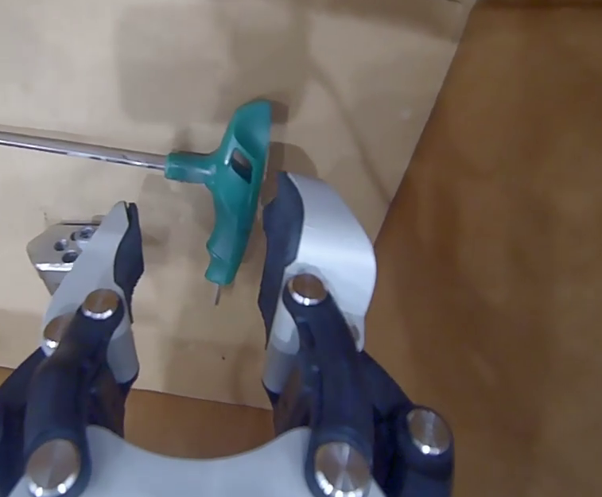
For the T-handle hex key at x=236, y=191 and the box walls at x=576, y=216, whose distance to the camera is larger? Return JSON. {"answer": "T-handle hex key"}
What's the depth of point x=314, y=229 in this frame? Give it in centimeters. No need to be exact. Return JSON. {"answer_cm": 10}
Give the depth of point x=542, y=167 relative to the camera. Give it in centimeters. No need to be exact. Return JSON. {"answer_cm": 11}
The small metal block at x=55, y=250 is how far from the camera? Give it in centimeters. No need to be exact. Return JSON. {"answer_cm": 14}
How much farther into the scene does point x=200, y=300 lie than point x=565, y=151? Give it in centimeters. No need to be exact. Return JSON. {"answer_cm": 8}
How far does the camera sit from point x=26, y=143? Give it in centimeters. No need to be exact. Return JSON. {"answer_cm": 13}
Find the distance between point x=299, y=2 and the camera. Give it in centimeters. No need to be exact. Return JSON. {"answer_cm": 12}
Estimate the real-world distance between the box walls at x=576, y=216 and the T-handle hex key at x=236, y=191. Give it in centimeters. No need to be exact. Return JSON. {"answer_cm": 10}
